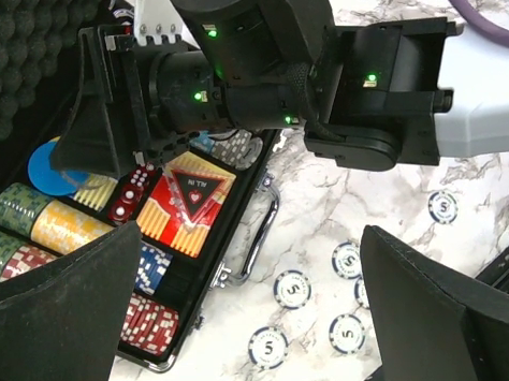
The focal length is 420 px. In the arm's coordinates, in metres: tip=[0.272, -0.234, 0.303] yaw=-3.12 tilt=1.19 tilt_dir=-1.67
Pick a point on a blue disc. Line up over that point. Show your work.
Blue disc: at (48, 180)
Spot straight below the gripper: (183, 283)
Offset right in the picture ≈ -0.122 m
Offset up in the picture ≈ 0.084 m
Picture right, in the arm's axes = (cos(yaw), sin(yaw)) = (cos(-3.12), sin(-3.12)) = (-1.000, -0.022)
Picture up, in the arm's axes = (-sin(yaw), cos(yaw)) = (0.022, -1.000)
Move = offset right * picture right + offset up * picture up = -0.122 * (-1.000, -0.022) + 0.084 * (0.022, -1.000) = (0.124, -0.081) m
Target = tip + move = (0.272, -0.234) + (0.124, -0.081) = (0.396, -0.315) m
Length of the move = sqrt(0.124^2 + (-0.081)^2) = 0.148 m
Already lined up (within 0.02 m)? 0.148 >= 0.02, so no
